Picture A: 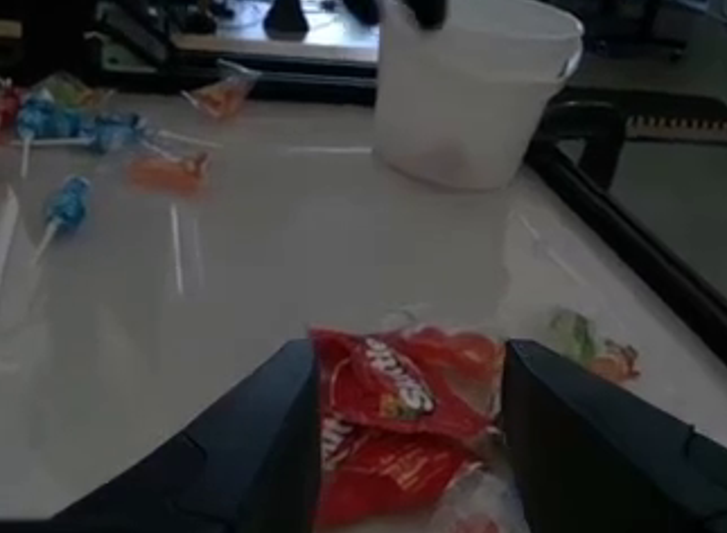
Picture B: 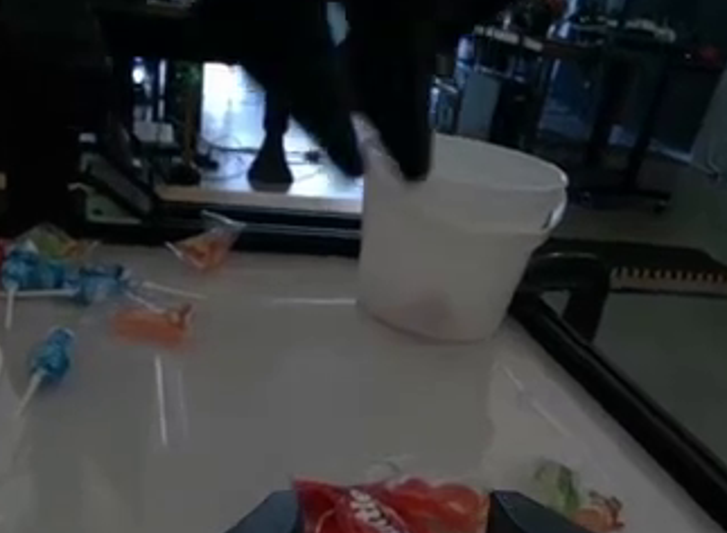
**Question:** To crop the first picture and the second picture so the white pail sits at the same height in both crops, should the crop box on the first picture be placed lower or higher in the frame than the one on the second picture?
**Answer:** higher

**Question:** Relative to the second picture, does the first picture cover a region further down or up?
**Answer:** down

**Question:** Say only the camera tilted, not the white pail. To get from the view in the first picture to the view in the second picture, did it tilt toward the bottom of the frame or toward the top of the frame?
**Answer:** toward the top of the frame

